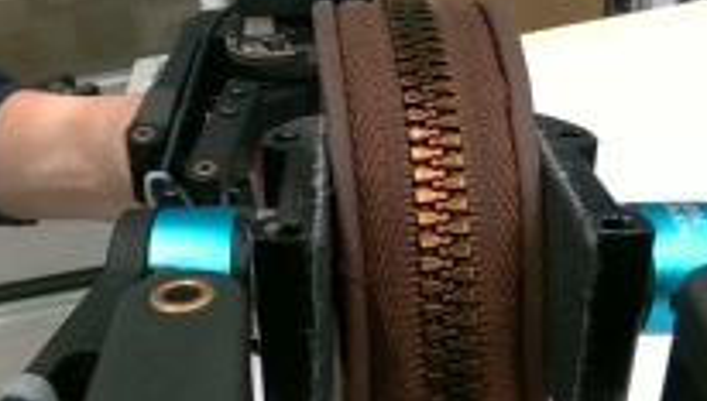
The scene depth at the surface at (386, 275) is 9.9 cm.
Seen from the camera, the surface at (286, 382) lies at a depth of 9.1 cm.
Seen from the camera, the surface at (612, 279) lies at a depth of 8.4 cm.
